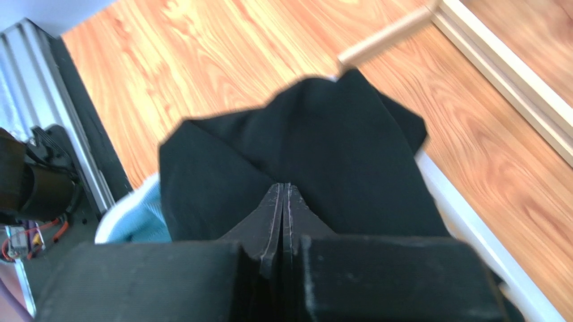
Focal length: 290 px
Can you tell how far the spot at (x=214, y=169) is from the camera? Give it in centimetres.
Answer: Roughly 20.0 centimetres from the viewpoint.
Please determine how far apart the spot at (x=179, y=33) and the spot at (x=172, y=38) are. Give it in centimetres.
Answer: Around 1.3 centimetres, point to point.
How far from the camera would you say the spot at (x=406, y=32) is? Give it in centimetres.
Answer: 35.1 centimetres.
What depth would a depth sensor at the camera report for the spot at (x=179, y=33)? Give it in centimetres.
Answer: That's 41.1 centimetres.
